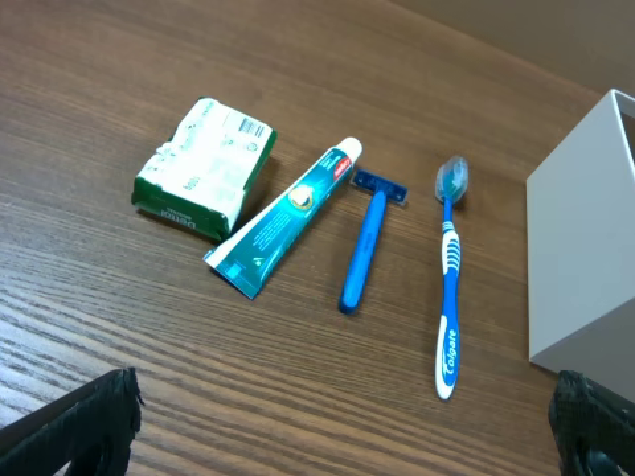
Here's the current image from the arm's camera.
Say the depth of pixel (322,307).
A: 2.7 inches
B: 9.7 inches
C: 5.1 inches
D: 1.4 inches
B
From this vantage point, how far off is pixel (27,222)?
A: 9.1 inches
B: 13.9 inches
A
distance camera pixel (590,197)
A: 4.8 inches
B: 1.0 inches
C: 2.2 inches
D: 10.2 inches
D
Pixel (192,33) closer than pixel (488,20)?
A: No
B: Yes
B
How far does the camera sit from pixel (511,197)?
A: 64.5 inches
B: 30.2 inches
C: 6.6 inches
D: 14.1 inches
D
